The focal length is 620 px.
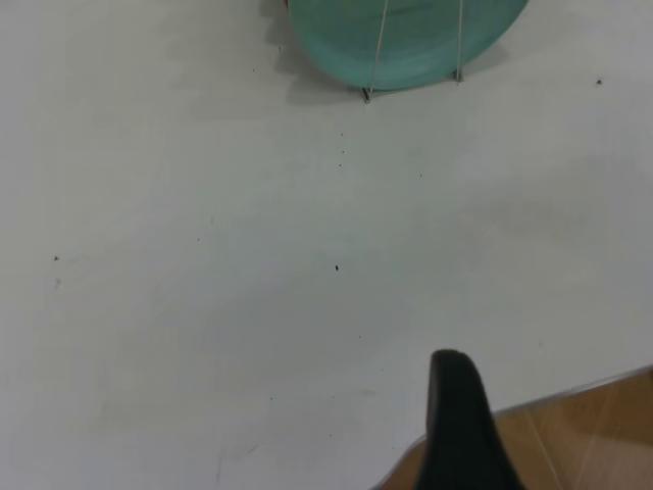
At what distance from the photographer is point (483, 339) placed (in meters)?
0.405

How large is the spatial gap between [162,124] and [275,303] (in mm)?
189

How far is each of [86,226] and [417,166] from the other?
0.816ft

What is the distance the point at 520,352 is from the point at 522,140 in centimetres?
17.4

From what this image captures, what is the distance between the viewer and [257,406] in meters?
0.388

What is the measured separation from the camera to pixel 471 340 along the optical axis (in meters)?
0.405

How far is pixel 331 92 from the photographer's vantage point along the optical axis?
517mm

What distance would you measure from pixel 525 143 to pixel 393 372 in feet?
0.692

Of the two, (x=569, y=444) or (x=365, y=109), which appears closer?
(x=569, y=444)

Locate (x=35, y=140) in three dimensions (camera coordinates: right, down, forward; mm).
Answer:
(-237, -89, 502)

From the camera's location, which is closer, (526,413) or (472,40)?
(526,413)

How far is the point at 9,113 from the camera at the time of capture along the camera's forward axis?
0.517 m

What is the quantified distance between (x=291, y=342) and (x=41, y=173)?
24.3cm

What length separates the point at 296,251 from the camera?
0.439 m

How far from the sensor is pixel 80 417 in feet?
1.274

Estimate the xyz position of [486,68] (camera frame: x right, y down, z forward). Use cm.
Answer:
(12.7, -15.3, 52.5)

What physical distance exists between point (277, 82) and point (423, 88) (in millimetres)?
122

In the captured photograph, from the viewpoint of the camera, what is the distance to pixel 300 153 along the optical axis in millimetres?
484

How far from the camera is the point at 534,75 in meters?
0.519

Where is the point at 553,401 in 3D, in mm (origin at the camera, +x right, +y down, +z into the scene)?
(135, 92, 387)
